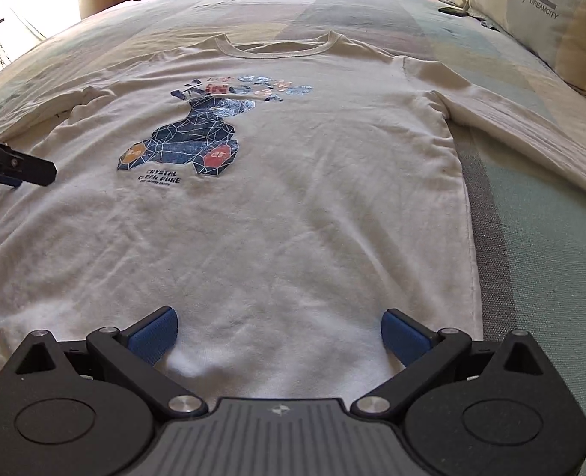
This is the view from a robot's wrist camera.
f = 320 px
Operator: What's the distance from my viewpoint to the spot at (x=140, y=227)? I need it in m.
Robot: 0.185
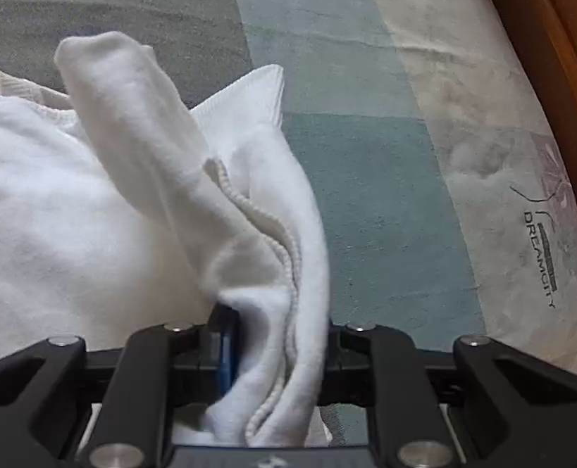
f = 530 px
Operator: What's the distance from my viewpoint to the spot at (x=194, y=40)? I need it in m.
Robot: 0.297
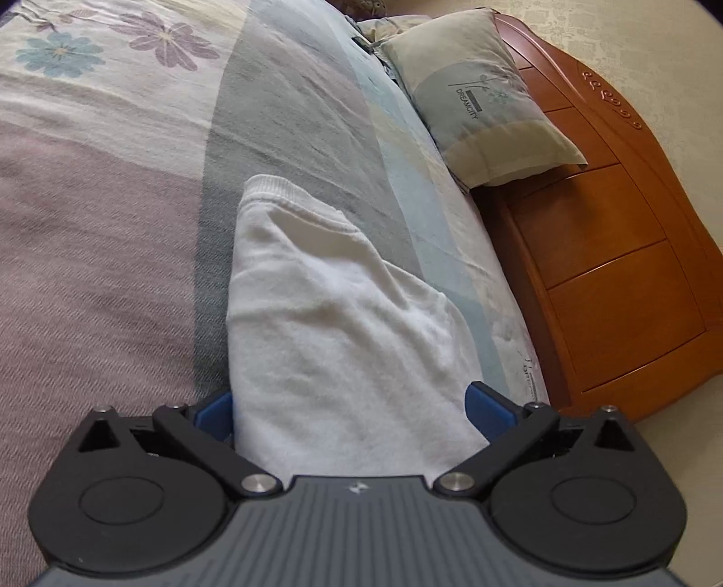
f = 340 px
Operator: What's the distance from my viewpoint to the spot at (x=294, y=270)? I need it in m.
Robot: 0.154
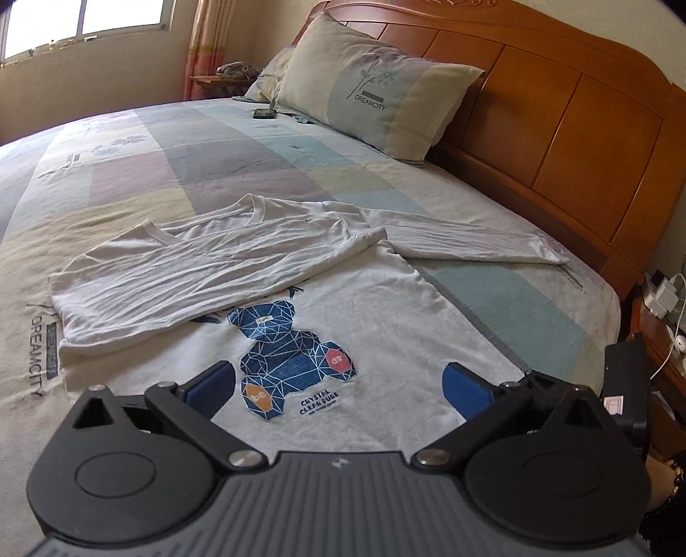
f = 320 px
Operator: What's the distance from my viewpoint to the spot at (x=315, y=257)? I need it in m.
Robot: 0.403
